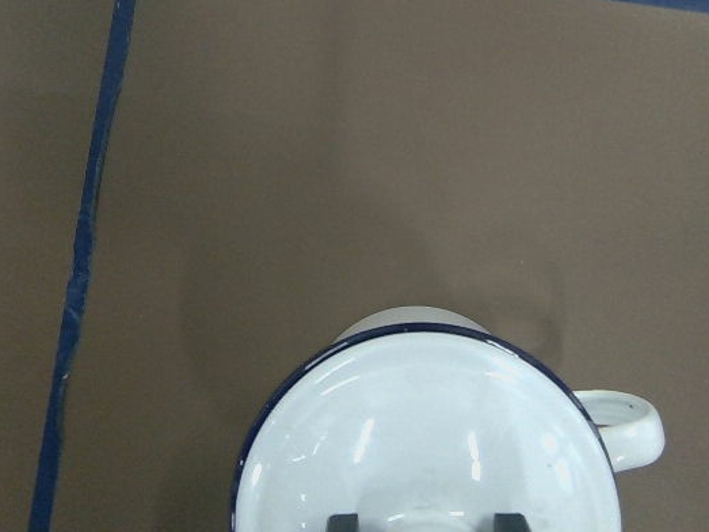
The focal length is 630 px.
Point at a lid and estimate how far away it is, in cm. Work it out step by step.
Pixel: (416, 426)
Edges: (254, 428), (595, 428)
Apparent size = 595 - 254 = 341 px
Real size: about 9.5 cm
Distance from the camera = focal length * real size / apparent size = 630 * 9.5 / 341 = 17.6 cm
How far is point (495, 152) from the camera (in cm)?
28.1
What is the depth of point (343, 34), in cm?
28.5
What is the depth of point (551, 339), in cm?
27.8
